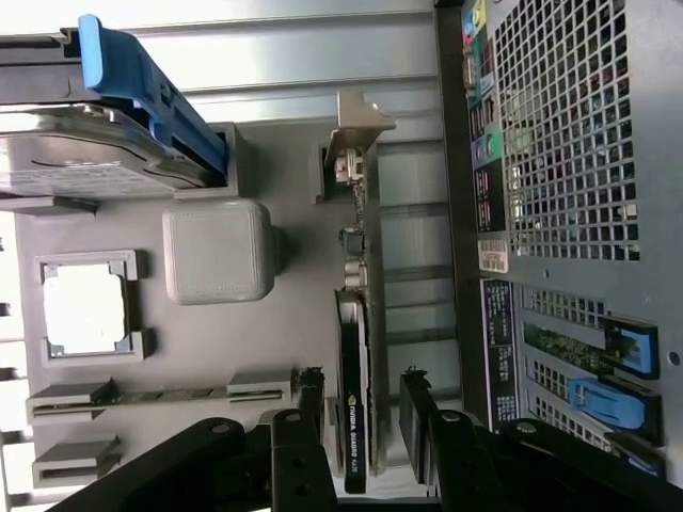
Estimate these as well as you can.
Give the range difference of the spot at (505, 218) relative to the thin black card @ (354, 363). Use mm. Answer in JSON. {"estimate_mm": 28}
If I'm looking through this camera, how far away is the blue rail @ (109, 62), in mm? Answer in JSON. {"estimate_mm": 94}
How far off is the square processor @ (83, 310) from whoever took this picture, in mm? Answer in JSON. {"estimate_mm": 232}
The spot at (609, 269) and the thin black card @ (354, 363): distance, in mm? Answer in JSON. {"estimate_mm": 102}
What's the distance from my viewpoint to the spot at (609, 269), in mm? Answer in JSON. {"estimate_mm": 135}
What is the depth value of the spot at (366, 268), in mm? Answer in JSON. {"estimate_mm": 178}
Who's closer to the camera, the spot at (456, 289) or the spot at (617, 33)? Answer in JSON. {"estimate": "spot at (617, 33)"}
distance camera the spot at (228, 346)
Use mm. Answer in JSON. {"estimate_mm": 251}
